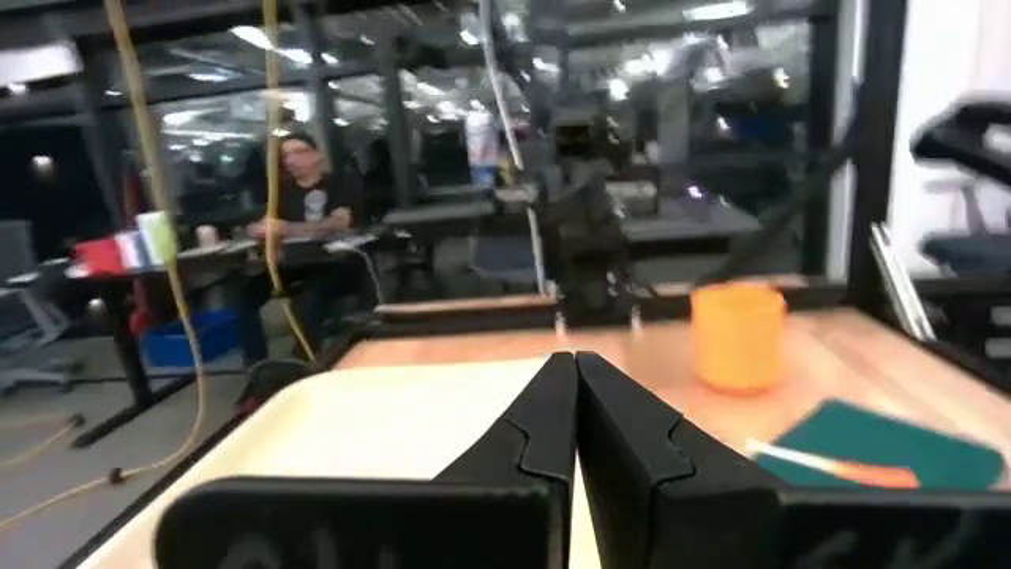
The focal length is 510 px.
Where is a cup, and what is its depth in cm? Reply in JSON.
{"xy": [752, 353], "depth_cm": 48.4}
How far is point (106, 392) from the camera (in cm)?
248.4
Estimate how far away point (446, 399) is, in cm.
55.4
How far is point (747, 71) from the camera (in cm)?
266.2
